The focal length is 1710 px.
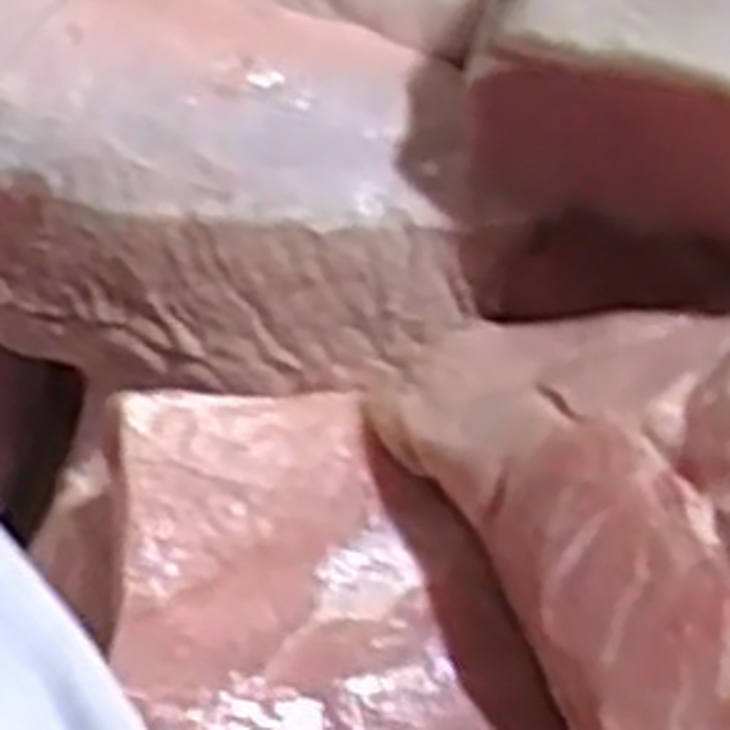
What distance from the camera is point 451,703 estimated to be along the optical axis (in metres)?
0.416

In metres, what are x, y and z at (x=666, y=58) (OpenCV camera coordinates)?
(0.067, -0.068, 0.381)

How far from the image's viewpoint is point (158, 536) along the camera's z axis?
1.312ft

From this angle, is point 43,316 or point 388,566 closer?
point 388,566

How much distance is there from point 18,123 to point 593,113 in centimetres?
14.8

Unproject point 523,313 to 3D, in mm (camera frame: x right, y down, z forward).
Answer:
(41, -13, 439)

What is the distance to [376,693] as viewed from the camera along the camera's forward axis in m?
0.409

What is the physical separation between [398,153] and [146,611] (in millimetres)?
135

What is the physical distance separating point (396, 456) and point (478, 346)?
34 millimetres

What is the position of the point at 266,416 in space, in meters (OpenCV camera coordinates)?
(-0.025, 0.013, 0.424)

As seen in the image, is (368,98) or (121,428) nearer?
(121,428)

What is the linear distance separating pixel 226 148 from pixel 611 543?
0.143 metres

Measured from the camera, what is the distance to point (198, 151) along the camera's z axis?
0.438m

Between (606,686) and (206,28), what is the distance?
207 mm

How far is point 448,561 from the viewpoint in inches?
16.90

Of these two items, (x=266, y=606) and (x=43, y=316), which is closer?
(x=266, y=606)

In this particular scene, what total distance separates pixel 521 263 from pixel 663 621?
0.344 ft

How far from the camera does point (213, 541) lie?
41.0cm

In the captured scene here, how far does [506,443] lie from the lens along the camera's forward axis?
0.397 meters

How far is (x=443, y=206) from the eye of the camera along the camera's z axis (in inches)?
17.16

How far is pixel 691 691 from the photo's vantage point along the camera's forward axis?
0.385m
